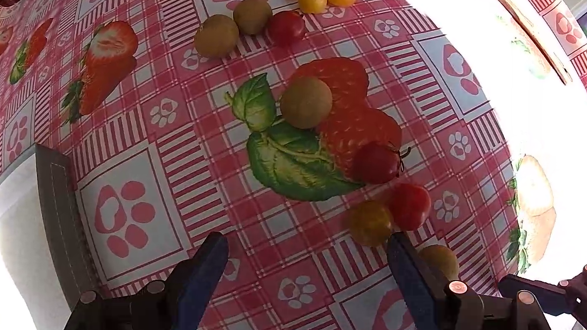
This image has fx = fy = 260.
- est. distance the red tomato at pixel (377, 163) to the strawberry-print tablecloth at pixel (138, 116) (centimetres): 14.0
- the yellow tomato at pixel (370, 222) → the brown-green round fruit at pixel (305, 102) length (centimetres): 6.4
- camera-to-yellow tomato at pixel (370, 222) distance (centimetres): 11.4
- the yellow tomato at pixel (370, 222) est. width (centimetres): 2.1
